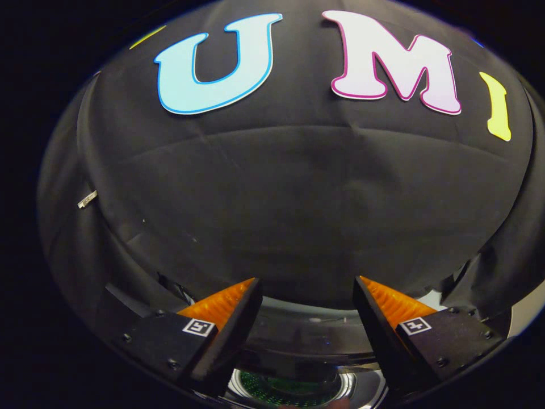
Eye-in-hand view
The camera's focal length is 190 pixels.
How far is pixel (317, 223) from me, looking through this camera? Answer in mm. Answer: 471
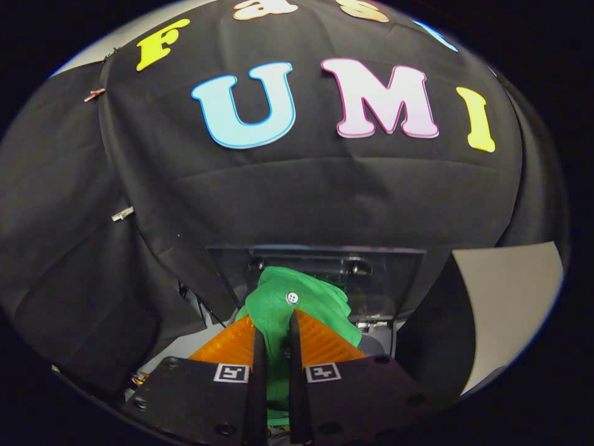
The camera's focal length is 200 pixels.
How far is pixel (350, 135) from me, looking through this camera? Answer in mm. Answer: 528
